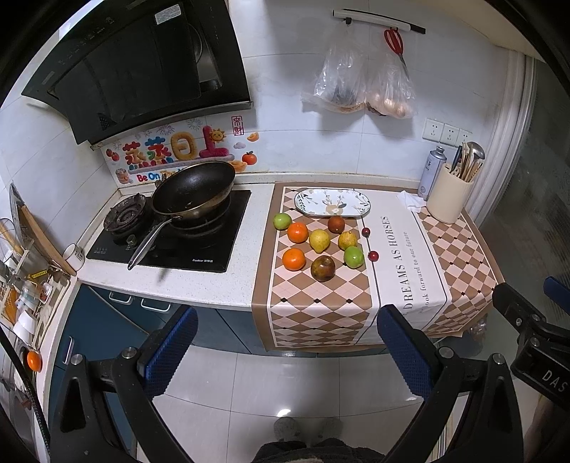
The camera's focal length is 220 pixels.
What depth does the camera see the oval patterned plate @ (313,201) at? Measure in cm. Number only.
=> 77.2
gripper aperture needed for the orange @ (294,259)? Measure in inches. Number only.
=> 2.3
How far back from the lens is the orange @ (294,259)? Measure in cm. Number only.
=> 56.6
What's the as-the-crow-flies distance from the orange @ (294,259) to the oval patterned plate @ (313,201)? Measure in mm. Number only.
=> 291
